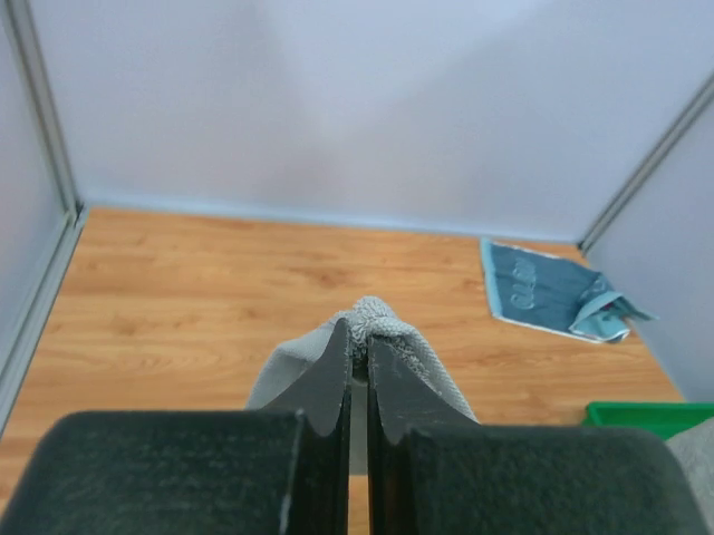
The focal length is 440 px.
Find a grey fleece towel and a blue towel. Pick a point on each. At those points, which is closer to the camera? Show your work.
Grey fleece towel: pixel (370, 318), depth ≈ 14.1 cm
Blue towel: pixel (539, 290), depth ≈ 95.0 cm
Compare the depths: 14.1 < 95.0
Answer: grey fleece towel
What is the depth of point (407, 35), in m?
0.702
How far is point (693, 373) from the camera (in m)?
0.877
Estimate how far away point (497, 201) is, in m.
1.001
